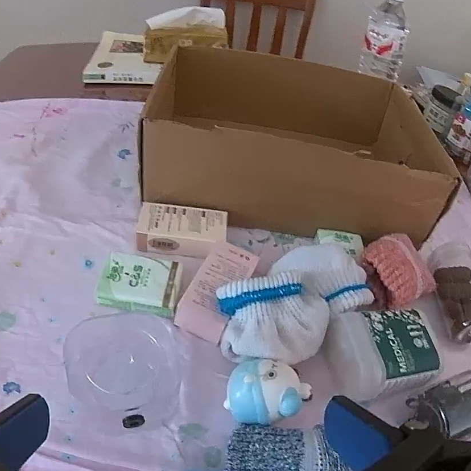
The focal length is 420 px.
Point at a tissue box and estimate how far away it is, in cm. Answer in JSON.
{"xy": [158, 40], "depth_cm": 57.3}
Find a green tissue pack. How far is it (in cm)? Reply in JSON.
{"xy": [133, 281], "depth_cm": 33.1}
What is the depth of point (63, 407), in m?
0.283
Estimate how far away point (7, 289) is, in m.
0.340
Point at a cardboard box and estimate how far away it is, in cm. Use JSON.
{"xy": [288, 145], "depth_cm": 31.8}
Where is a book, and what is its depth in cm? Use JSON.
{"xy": [118, 61], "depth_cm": 61.1}
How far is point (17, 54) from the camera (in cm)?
68.8
